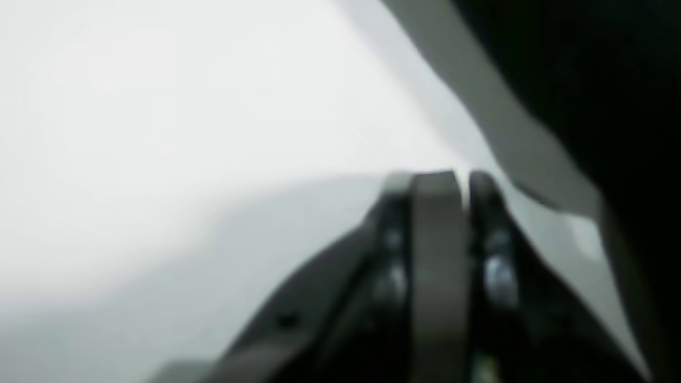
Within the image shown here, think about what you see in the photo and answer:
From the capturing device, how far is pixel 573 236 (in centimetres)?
11.9

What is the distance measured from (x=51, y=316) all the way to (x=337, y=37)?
0.226 ft

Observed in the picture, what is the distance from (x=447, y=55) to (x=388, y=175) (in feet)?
0.076

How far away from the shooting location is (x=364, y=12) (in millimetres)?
119

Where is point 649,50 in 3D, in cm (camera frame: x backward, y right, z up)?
(-11.8, 5.5, 2.5)

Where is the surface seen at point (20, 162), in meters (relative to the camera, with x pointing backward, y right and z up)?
(-0.126, -0.054, 0.005)

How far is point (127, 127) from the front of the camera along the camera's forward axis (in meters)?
0.123

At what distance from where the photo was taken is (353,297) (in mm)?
90

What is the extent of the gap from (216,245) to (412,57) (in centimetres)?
4.7

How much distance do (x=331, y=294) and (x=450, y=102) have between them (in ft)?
0.150

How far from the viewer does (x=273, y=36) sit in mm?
121

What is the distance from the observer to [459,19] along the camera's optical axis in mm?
118

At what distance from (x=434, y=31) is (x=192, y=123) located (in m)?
0.044

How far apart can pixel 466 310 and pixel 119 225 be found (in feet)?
0.208

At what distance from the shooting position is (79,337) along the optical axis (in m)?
0.124

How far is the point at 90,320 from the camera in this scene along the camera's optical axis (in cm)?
12.4

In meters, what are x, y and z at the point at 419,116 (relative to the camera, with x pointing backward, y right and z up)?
(-0.119, 0.014, 0.013)

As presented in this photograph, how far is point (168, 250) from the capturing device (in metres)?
0.123
